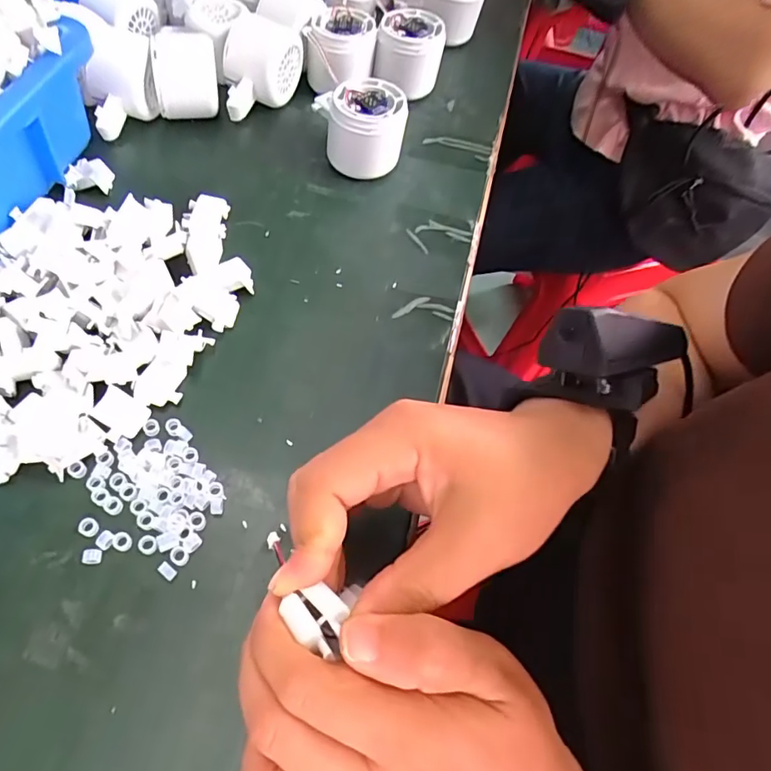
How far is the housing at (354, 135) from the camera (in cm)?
40.5
